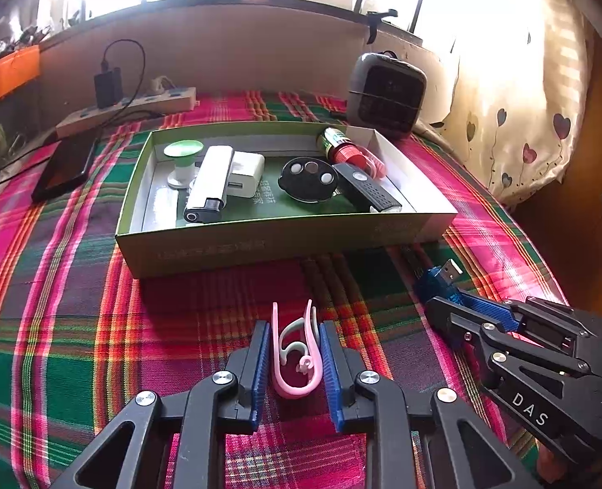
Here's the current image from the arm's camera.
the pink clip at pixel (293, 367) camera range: 11.5 cm
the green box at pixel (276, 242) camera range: 14.3 cm
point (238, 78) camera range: 41.4 cm
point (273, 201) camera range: 19.7 cm
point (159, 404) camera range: 5.8 cm
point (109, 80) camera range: 25.3 cm
